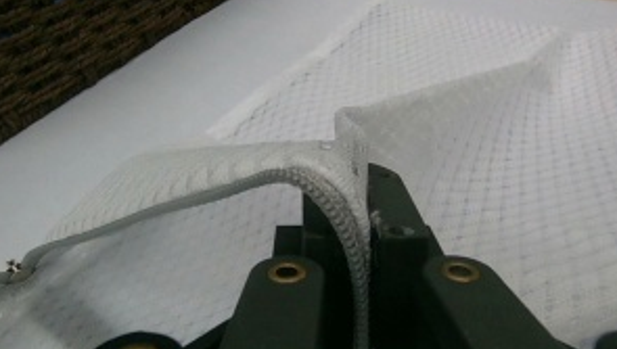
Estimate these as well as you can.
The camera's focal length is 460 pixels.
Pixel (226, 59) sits 31 cm from the camera.
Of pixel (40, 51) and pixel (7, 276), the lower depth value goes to pixel (7, 276).
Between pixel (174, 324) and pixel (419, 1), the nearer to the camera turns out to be pixel (174, 324).
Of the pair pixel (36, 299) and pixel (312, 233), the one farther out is pixel (36, 299).
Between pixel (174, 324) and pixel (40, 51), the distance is 20 cm.
